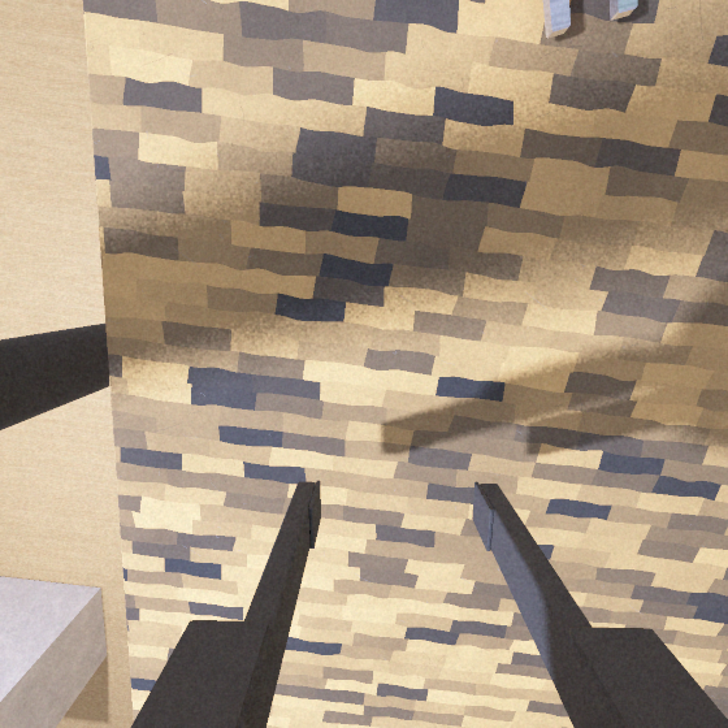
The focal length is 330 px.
Operator: Based on this wrist cam shot, is pixel <494, 688> left of where the TCP is now?
Robot: No.
Operator: Based on this wrist cam shot, is pixel <215, 206> left of where the TCP is now?
Robot: Yes.
Operator: How far in front of the end effector tip, along its axis, is pixel <389, 445>? In centimetres, please. Tell me briefly.
Robot: Along where the gripper points, the separation between its tips and pixel <389, 445> is 3.4 centimetres.
